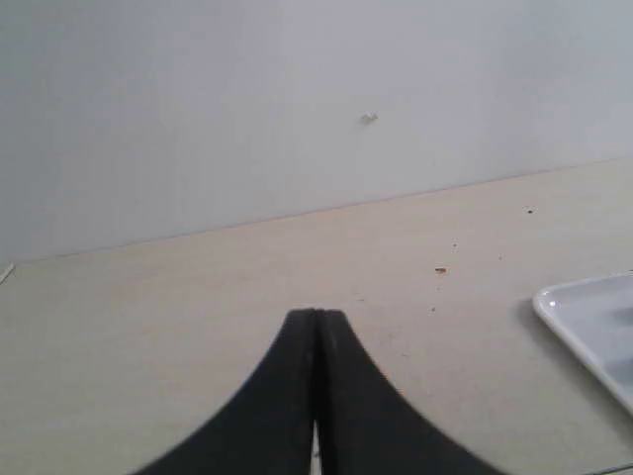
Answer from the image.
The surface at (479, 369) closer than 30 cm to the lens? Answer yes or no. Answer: no
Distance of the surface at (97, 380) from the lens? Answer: 44.5 cm
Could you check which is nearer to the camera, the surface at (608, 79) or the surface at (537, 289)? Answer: the surface at (537, 289)
